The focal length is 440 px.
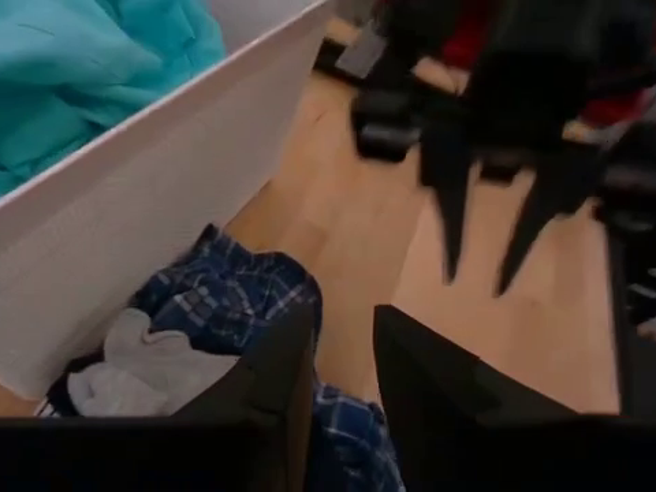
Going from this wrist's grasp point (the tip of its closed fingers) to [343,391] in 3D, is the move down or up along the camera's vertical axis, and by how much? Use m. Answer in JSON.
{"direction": "down", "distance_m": 0.105}

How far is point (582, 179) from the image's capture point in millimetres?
232

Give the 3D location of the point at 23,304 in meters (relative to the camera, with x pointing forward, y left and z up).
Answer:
(0.210, 0.151, -0.029)

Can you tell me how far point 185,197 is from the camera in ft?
0.99

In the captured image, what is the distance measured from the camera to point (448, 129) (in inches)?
10.05

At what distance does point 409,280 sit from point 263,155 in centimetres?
20.4

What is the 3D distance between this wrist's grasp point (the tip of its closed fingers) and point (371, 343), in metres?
0.32

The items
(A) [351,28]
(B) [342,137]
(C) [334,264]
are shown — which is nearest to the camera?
(C) [334,264]

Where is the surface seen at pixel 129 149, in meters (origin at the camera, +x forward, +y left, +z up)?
(0.207, 0.095, 0.046)

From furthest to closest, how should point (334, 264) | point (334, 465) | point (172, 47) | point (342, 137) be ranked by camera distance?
point (342, 137), point (334, 264), point (172, 47), point (334, 465)

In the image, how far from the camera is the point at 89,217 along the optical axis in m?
0.21

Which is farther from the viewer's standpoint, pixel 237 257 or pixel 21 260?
pixel 237 257

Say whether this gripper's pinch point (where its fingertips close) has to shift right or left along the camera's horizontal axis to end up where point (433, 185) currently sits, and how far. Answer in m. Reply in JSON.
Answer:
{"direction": "right", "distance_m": 0.057}

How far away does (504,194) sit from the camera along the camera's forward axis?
62.3 cm

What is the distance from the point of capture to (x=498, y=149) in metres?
0.26

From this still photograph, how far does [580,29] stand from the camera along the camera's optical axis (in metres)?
0.20

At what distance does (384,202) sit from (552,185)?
314 millimetres

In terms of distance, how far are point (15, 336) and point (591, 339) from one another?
53.8cm

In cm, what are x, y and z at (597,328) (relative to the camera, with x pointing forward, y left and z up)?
(51.6, -30.6, -9.4)

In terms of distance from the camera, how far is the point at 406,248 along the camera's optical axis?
0.51 meters

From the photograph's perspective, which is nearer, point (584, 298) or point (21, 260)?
point (21, 260)

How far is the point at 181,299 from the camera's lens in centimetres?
34.0

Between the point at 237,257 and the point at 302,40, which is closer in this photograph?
the point at 302,40

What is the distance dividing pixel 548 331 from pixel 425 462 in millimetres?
478

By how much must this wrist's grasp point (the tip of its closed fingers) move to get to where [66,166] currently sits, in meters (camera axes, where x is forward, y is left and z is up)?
(0.063, 0.110, 0.052)

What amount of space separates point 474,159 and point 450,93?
50.5 cm

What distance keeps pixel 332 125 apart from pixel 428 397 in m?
0.57
